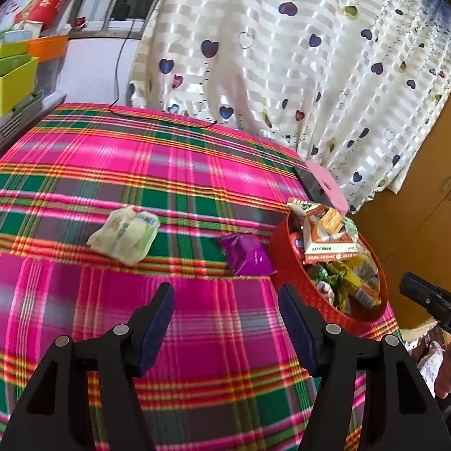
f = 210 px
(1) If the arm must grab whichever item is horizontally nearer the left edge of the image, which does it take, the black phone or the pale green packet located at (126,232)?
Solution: the pale green packet
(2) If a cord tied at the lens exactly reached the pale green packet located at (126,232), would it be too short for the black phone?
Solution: yes
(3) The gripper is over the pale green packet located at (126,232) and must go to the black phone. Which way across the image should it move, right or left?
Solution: right
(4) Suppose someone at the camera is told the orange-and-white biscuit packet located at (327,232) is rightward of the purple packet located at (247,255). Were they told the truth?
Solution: yes
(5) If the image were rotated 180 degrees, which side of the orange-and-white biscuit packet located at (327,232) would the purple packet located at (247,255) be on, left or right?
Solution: right
